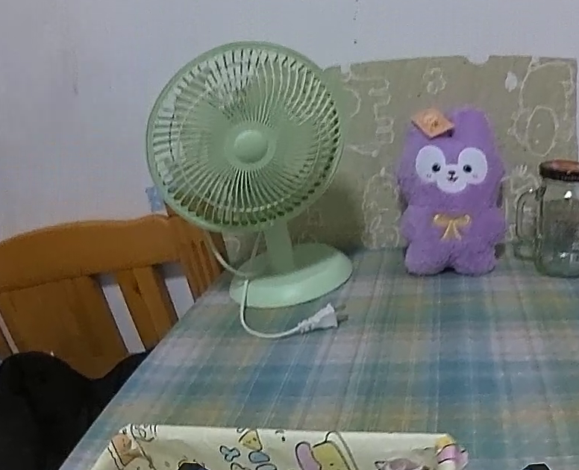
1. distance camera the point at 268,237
Roughly 62.6 cm from the viewpoint.
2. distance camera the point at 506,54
Roughly 55.3 cm from the viewpoint.
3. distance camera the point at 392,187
Roughly 66.8 cm from the viewpoint.
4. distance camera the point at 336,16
Roughly 60.5 cm from the viewpoint.
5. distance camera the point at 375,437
Roughly 20.3 cm from the viewpoint.
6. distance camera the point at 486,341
Roughly 41.8 cm from the viewpoint.
